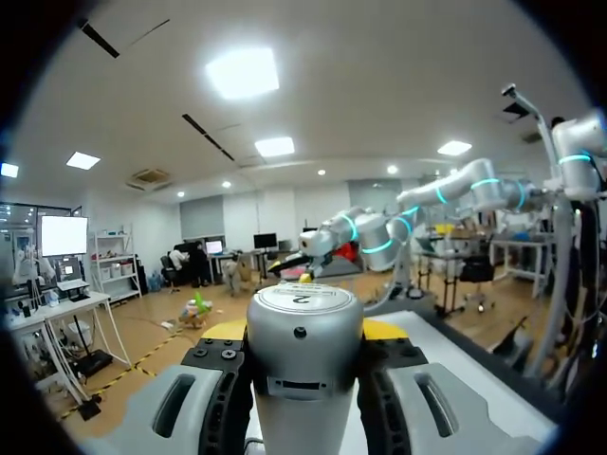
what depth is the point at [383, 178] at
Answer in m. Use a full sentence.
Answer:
Along the camera's viewing axis, the point at [383, 178] is 5.00 metres out.
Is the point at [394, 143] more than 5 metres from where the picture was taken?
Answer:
no
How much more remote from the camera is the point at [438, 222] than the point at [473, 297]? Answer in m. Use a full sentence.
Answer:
The point at [438, 222] is farther from the camera than the point at [473, 297] by 2.58 metres.
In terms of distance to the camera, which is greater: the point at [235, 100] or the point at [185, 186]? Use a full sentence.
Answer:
Comparing the point at [235, 100] with the point at [185, 186], the object at greater depth is the point at [185, 186].
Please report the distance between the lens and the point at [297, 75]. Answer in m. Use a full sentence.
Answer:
The point at [297, 75] lies at roughly 1.54 metres from the camera.
